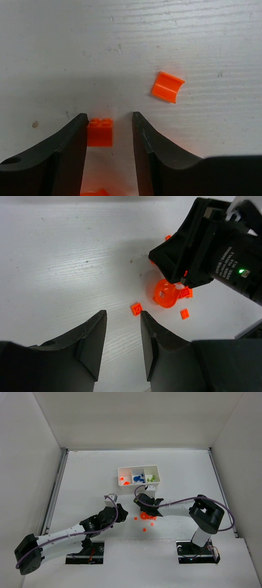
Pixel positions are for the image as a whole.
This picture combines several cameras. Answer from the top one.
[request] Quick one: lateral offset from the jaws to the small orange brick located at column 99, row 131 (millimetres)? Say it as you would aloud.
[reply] left six millimetres
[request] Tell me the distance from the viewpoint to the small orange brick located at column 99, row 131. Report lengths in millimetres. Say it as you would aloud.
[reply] one hundred forty-one millimetres
